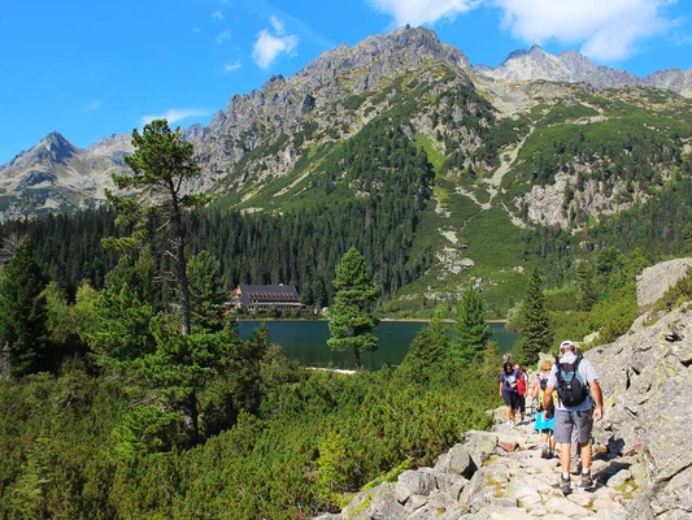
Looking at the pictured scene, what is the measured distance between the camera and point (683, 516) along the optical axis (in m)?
6.03

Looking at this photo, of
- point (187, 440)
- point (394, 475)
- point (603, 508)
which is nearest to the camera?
point (603, 508)

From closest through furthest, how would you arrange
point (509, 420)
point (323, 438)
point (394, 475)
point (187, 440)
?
point (394, 475), point (323, 438), point (509, 420), point (187, 440)

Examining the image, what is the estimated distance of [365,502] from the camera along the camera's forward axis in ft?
30.8

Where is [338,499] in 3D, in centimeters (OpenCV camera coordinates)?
(-16, 506, 1057)

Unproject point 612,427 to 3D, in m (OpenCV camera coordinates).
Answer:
(6.16, 3.87, 11.41)

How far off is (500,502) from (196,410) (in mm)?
15245

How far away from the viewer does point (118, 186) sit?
19483 millimetres

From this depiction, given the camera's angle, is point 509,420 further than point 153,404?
No

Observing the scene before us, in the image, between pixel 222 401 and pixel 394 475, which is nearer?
pixel 394 475

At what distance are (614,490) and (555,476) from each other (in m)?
1.21

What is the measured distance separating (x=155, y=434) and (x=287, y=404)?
5.14m

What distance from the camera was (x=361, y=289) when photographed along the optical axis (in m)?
39.6

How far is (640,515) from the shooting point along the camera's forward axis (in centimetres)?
660

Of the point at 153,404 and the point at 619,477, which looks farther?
the point at 153,404

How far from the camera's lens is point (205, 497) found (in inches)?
477

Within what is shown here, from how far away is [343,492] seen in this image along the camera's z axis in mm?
11059

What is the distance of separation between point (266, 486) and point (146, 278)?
3507 cm

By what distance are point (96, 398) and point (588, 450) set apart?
75.6 feet

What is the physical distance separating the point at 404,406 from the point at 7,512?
439 inches

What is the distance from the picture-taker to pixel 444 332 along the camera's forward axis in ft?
140

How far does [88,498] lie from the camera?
504 inches

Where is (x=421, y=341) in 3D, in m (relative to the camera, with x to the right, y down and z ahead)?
(6.05, 6.51, 39.94)
